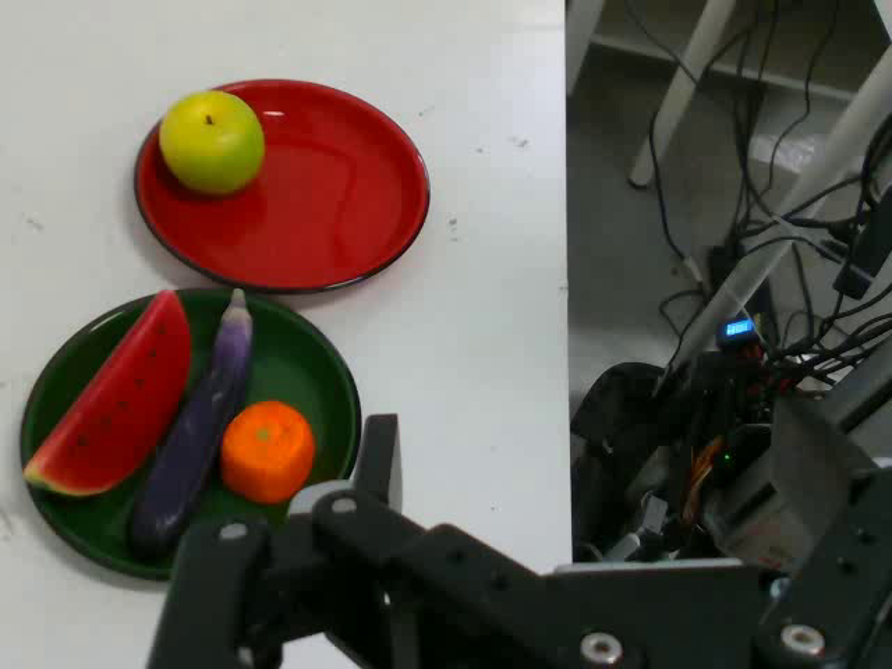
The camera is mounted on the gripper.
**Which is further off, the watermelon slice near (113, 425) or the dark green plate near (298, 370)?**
dark green plate

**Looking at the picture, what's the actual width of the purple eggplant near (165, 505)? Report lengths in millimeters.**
33

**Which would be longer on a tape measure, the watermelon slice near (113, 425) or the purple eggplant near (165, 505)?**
purple eggplant

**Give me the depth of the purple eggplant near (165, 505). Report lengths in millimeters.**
537

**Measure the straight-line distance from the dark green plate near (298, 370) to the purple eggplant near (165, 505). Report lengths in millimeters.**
146

